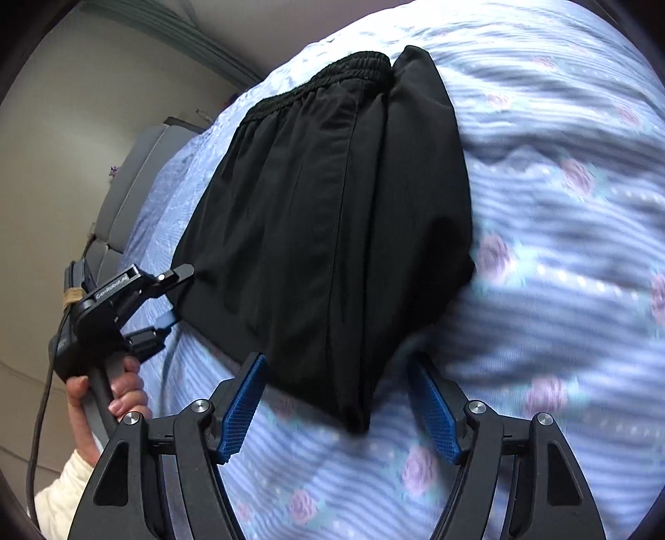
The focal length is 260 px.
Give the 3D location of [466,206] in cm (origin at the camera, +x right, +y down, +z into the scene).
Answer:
(5.0, -3.0, 8.6)

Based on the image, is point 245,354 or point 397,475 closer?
point 397,475

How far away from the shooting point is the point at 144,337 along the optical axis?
219 millimetres

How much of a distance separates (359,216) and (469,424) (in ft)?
0.287

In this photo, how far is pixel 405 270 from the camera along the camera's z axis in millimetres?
86

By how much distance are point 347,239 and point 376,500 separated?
0.113 meters

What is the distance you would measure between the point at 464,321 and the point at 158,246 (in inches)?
25.92

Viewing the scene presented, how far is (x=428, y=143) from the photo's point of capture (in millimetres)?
99

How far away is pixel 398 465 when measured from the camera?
0.268ft

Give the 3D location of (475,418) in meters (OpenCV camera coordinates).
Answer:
(0.042, 0.040, 0.061)

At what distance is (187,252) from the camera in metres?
0.239

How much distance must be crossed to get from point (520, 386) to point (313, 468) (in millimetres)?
99

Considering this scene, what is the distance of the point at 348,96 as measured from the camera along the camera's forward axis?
0.470 ft

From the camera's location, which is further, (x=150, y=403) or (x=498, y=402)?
(x=150, y=403)

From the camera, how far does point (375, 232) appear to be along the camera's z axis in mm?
98

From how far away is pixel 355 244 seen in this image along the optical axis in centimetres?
9.9

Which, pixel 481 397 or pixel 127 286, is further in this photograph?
pixel 127 286

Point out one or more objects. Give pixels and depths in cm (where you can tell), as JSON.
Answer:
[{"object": "pants", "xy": [333, 208], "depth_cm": 11.3}, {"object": "cream sleeve", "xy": [61, 494]}, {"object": "sheet", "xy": [560, 249]}]
